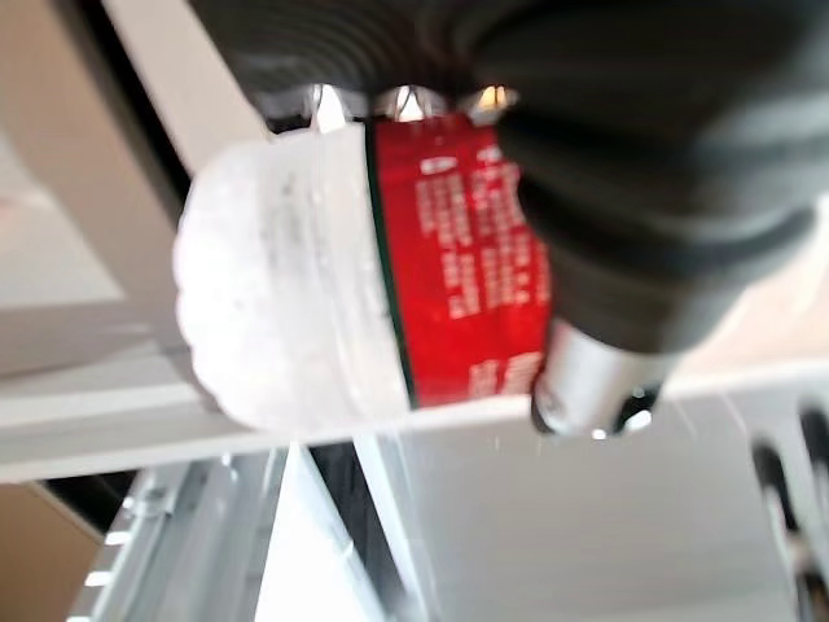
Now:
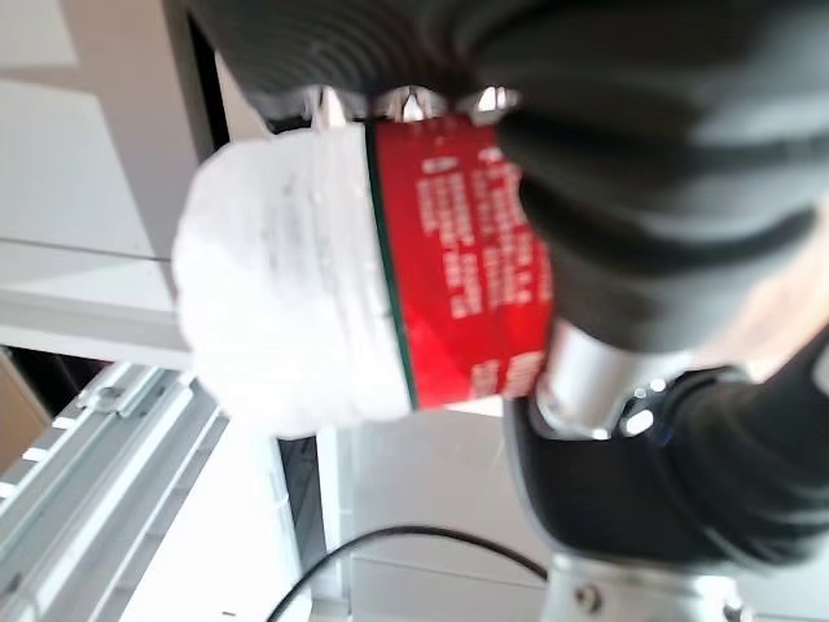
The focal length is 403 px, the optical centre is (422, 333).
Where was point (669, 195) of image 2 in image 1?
on the gripper
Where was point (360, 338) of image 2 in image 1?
moved
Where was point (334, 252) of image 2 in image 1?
moved
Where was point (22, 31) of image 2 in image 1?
out of view
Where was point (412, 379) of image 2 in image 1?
moved
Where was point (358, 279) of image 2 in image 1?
moved
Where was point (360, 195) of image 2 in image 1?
moved
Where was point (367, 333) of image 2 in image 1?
moved
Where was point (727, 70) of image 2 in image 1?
on the gripper
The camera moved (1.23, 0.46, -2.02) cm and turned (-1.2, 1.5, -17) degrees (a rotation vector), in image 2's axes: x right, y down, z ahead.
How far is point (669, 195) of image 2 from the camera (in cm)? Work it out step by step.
Same point in image 1: it moves with the camera, so can't triangulate
Depth by eye ~ 4.9 cm
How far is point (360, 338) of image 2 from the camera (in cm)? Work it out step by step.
Same point in image 1: it moved, so can't triangulate
Depth by eye ~ 8.2 cm
